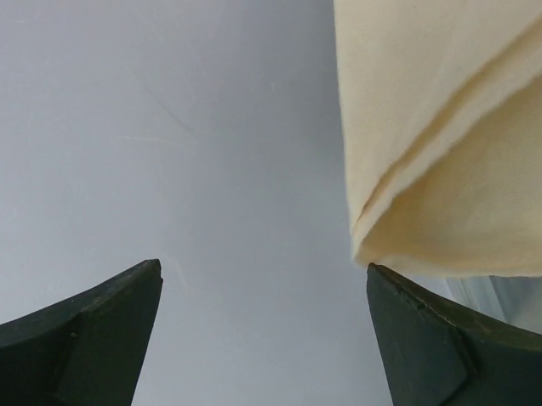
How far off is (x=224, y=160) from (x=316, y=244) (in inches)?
5.14

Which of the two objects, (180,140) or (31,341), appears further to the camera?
(180,140)

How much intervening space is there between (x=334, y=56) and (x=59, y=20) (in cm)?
24.8

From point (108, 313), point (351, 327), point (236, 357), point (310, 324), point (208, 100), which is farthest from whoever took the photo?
point (351, 327)

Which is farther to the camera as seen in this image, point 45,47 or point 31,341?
point 45,47

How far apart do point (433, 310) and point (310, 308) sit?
0.973 feet

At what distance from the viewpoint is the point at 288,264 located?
36.1 cm

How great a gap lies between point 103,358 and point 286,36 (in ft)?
1.080

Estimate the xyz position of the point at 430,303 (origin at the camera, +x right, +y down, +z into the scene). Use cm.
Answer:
(3.9, 2.5, 8.9)

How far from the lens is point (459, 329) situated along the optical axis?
7.7cm

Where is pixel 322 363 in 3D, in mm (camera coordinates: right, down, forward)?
(54, 169, 384)

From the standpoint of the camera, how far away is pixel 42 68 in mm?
254

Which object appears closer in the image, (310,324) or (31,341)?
(31,341)

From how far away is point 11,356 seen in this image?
0.199 ft

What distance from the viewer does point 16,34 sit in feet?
0.807

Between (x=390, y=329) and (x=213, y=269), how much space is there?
8.81 inches

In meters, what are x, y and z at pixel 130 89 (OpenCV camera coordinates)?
(-0.108, -0.088, 0.283)

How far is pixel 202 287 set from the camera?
0.318 metres

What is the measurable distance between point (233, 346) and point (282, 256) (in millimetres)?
95

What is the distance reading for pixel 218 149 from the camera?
32.1 cm

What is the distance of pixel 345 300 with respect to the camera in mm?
398

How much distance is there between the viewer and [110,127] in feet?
0.910

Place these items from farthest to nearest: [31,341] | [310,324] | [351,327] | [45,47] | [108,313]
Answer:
1. [351,327]
2. [310,324]
3. [45,47]
4. [108,313]
5. [31,341]
